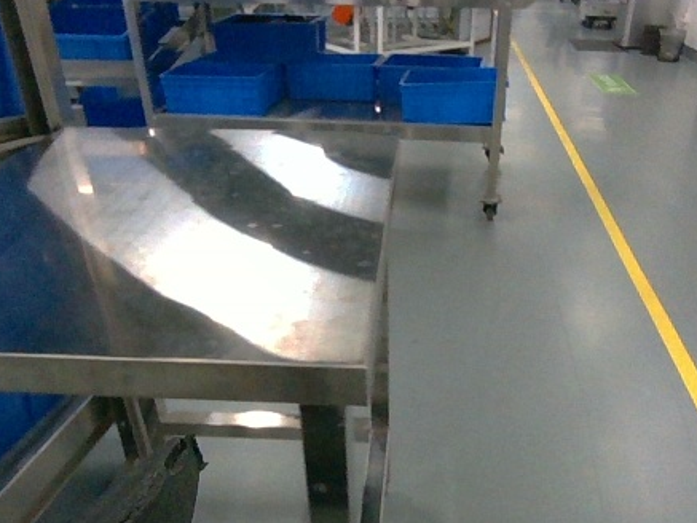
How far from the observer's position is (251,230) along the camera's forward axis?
2.308ft

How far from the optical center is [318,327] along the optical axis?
519mm

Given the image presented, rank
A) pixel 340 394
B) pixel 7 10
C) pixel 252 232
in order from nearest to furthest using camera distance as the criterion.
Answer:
pixel 340 394 < pixel 252 232 < pixel 7 10

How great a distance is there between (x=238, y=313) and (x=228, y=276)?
2.74 inches

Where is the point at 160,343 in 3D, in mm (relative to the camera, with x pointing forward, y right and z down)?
(506, -146, 65)

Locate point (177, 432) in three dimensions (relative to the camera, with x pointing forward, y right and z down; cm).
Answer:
(132.7, -35.3, 35.7)

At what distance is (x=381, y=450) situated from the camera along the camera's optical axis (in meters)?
1.207

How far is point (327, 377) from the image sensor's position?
474 millimetres

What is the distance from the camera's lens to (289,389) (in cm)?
48.3

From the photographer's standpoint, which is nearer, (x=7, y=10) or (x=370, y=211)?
(x=370, y=211)

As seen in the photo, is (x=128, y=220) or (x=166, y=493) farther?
(x=128, y=220)

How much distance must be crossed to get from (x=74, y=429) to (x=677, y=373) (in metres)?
1.524

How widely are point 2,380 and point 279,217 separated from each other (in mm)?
329

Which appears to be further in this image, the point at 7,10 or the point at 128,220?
the point at 7,10

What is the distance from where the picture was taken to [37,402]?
119.9cm

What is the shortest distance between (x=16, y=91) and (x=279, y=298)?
2.519 feet

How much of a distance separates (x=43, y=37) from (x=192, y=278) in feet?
2.055

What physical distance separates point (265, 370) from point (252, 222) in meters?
0.278

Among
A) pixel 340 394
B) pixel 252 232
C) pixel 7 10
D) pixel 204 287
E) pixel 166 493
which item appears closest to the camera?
pixel 166 493

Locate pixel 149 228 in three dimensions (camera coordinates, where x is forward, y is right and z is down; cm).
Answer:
(71.5, -21.6, -3.4)

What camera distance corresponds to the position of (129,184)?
2.781 ft

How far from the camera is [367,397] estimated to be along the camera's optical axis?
1.580 feet

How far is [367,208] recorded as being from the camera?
0.755 meters
